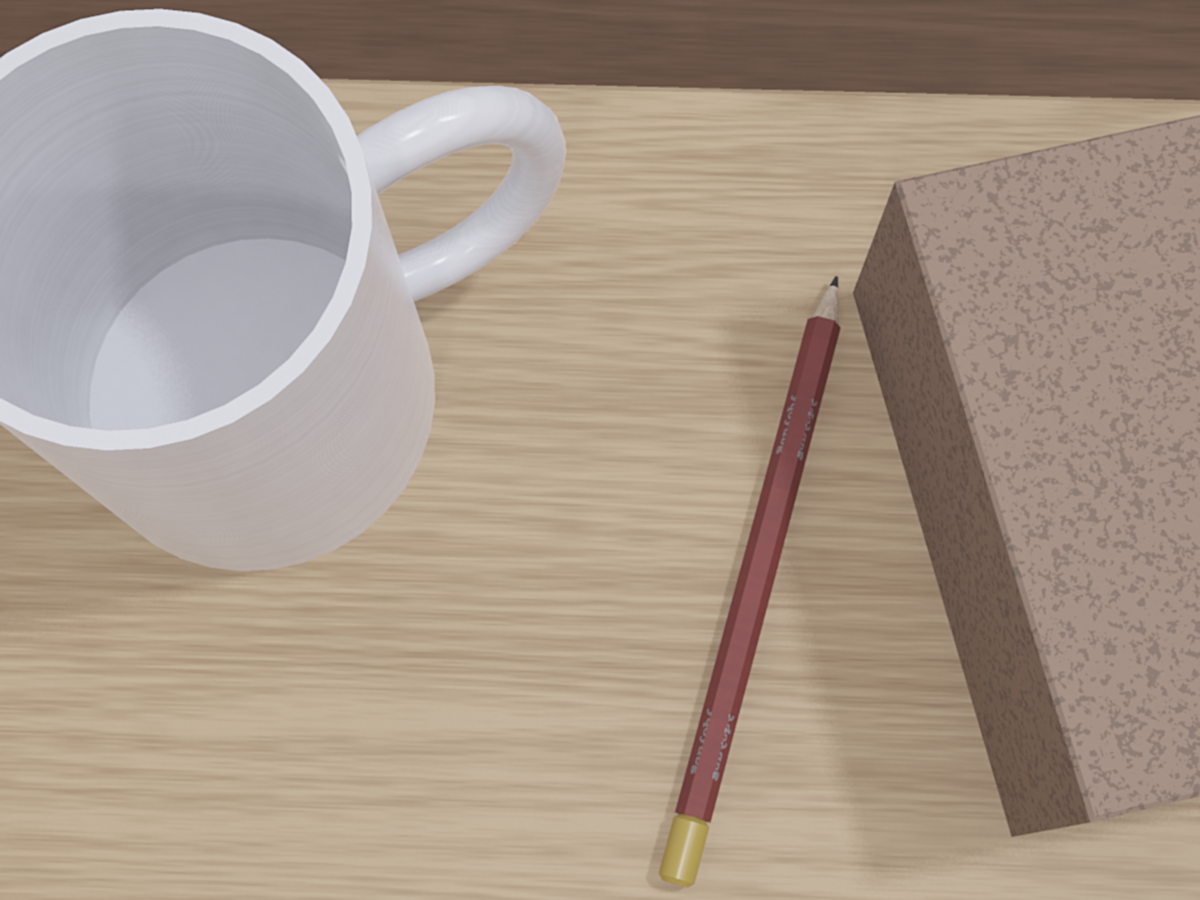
[request] Could you estimate how far the mug at pixel (224, 273) is from the camera? (Unit: metres) A rough figure will do. Return JSON.
[reply] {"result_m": 0.35}
[request] Measure how far the pencil at pixel (751, 595) and the mug at pixel (224, 273) are from each other. (Unit: metres) A rough figure will do. Return JSON.
[reply] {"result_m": 0.13}
[request] Work out how far the point at (130, 5) is from the point at (345, 331). (Unit: metres) A rough figure will do. Return JSON.
[reply] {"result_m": 1.22}
[request] depth of the pencil at pixel (751, 595)
(Unit: metres) A rough figure will do. Return JSON.
[reply] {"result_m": 0.32}
[request] Depth estimate for the point at (1191, 431), please. (Unit: metres) A rough figure will do. Return JSON.
[reply] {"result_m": 0.28}
[request] Which is farther out, the point at (345, 331) or the point at (130, 5)? Return JSON.
[reply] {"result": "point at (130, 5)"}
